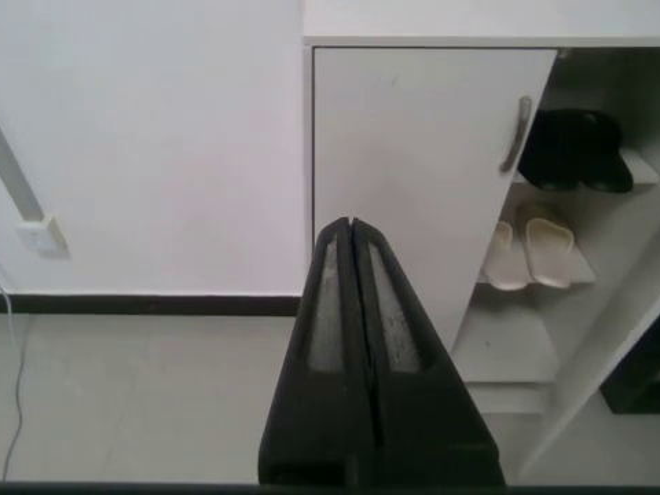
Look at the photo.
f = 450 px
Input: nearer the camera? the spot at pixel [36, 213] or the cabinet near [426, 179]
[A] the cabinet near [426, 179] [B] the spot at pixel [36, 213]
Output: [A]
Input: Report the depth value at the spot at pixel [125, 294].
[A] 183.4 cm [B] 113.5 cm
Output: [B]
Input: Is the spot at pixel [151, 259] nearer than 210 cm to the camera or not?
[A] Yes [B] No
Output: [A]
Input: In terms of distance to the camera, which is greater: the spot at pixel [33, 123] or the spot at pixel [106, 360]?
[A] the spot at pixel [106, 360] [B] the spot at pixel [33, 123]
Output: [A]
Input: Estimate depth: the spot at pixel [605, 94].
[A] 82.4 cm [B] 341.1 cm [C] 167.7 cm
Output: [A]
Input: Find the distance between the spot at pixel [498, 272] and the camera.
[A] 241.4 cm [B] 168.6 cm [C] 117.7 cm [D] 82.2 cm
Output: [D]
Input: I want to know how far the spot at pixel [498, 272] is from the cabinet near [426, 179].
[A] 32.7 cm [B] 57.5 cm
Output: [A]
